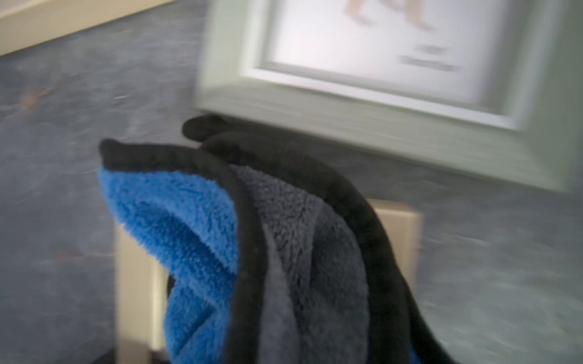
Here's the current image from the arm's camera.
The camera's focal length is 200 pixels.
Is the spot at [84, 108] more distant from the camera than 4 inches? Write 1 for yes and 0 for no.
1
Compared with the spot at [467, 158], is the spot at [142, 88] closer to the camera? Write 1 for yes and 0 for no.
0
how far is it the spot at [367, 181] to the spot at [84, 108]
7.0 inches
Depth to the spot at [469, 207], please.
3.8 inches
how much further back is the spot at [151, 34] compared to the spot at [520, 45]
1.3 inches
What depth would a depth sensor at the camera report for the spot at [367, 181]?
4.1 inches
